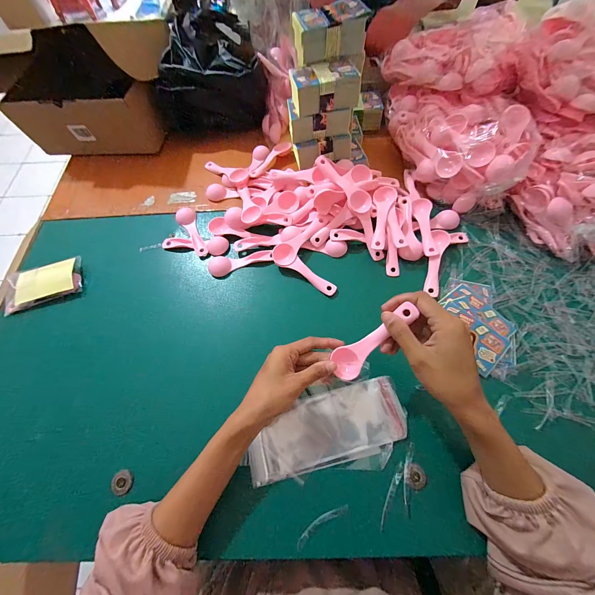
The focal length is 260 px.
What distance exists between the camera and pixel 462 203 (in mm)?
431

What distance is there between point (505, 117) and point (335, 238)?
1.010ft

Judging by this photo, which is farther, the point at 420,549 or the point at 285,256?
the point at 285,256

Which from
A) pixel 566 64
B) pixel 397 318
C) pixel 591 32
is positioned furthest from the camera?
pixel 591 32

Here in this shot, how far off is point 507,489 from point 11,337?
2.154 ft

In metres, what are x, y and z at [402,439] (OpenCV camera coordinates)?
(0.123, 0.167, 0.305)

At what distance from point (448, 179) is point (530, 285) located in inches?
8.20

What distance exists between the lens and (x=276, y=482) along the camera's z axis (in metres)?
0.296

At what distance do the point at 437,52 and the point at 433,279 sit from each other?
0.376m

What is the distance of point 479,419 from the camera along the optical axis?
0.725 ft

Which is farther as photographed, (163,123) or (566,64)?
(163,123)

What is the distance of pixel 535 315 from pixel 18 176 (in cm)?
268.3

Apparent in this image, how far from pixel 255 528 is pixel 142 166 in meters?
0.645

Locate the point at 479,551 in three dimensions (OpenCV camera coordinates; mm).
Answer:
(182, 253, 259)

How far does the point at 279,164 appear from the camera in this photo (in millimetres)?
519

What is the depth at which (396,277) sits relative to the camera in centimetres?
40.6

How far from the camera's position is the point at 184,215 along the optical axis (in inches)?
18.31

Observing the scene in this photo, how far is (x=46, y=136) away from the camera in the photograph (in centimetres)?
51.7

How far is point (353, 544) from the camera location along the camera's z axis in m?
0.270

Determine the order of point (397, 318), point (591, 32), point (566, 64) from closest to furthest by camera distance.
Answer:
point (397, 318) → point (566, 64) → point (591, 32)

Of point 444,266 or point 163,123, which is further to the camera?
point 163,123

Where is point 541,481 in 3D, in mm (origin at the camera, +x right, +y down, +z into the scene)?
(210, 158, 223)

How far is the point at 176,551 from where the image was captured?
9.41 inches
